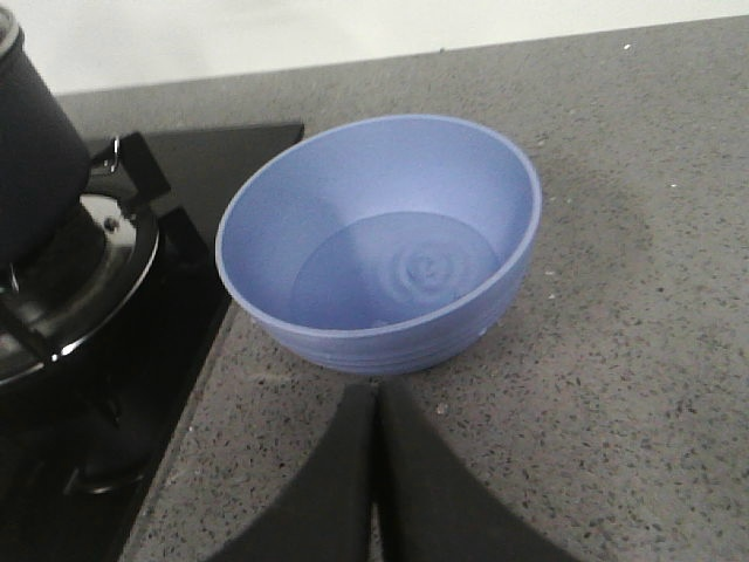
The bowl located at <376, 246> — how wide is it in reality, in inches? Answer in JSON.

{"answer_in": 5.4}

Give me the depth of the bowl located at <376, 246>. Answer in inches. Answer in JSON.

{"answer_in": 12.9}

